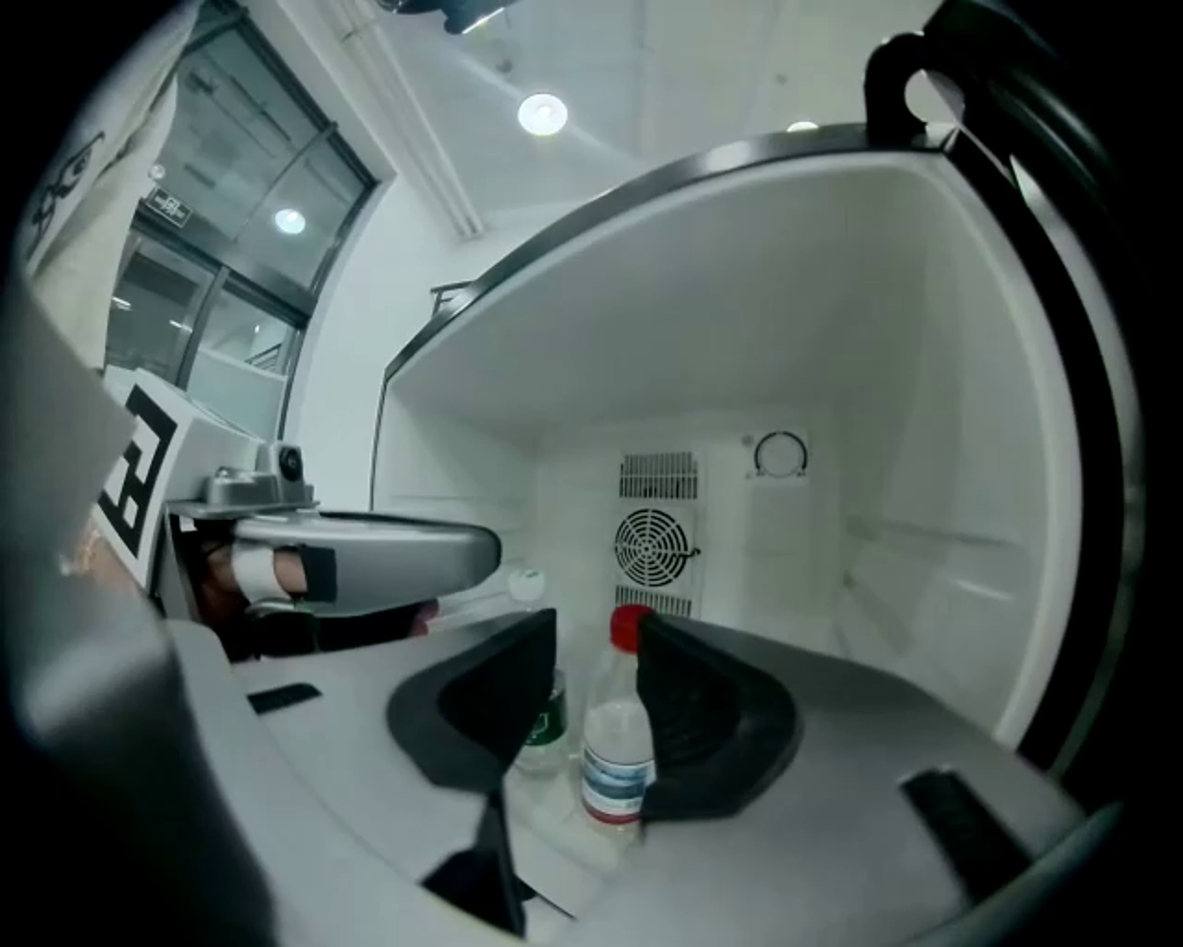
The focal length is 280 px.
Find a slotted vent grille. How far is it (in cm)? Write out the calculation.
Position in the image: (668, 474)
Edges: (620, 475), (697, 475)
Span in pixels = 697 - 620 = 77 px
Actual span: about 8.5 cm
Depth = focal length * actual span / span in pixels = 280 * 8.5 / 77 = 30.9 cm
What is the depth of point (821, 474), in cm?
19.9
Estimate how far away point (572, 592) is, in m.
0.34
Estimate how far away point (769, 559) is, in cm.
21.9
